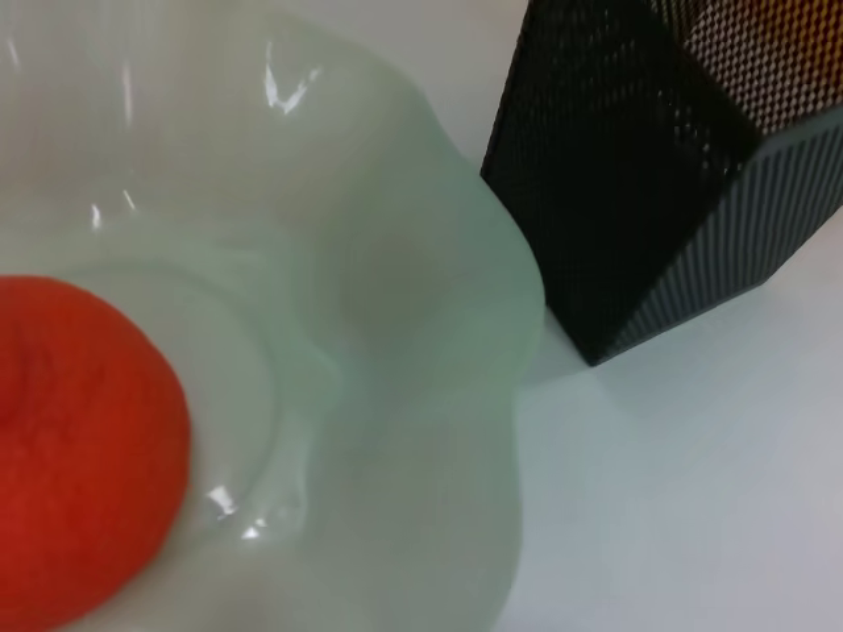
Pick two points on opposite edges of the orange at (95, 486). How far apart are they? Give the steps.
Physical size ≈ 7.1 cm
Endpoints: (95, 296), (95, 606)
Apparent size = 606 - 296 = 310 px
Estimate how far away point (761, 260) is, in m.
0.234
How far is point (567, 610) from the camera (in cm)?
21.7
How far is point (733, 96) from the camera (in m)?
0.155
